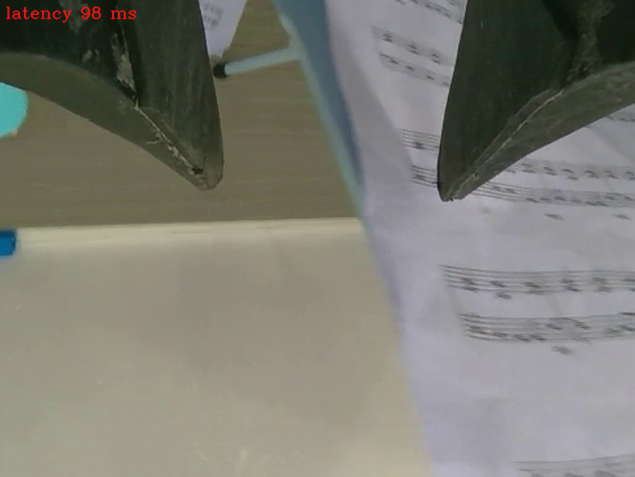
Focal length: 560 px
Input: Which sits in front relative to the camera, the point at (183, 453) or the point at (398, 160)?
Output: point at (398, 160)
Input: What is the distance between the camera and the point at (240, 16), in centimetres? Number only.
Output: 68.9
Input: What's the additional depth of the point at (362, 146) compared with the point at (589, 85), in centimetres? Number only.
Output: 8.8
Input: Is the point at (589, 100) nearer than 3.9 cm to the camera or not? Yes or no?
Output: no
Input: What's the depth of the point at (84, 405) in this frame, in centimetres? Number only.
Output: 61.8
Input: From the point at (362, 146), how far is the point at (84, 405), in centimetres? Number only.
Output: 57.5
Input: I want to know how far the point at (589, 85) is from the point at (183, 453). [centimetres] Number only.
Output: 61.1
